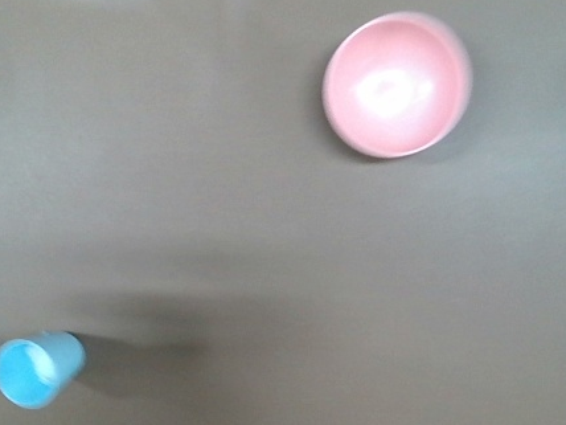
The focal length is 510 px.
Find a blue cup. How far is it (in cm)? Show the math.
Pixel: (33, 367)
Endpoints: (33, 336), (48, 403)
Size in the image = √((48 − 33)² + (403 − 336)²) = 69 px
Real size ≈ 7.9 cm
Depth = focal length × real size ÷ size in the image = 510 × 7.9 ÷ 69 = 58.4 cm
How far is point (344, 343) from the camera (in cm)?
59.5
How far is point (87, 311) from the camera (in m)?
0.64
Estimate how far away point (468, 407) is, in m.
0.58
